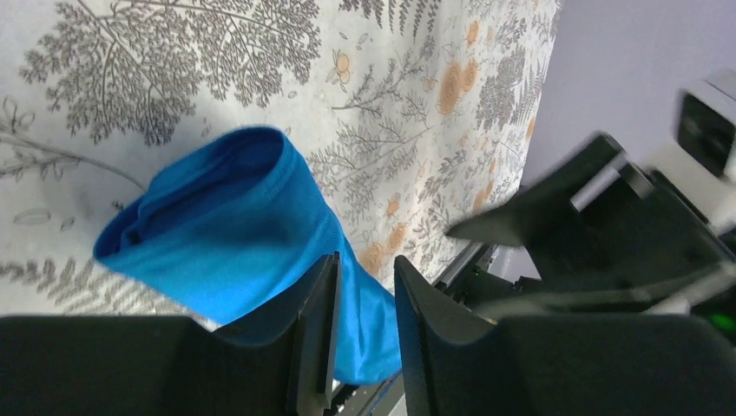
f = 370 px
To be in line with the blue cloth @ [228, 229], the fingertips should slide 5.0 centimeters to the left.
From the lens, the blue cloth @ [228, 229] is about 13.7 centimeters away.
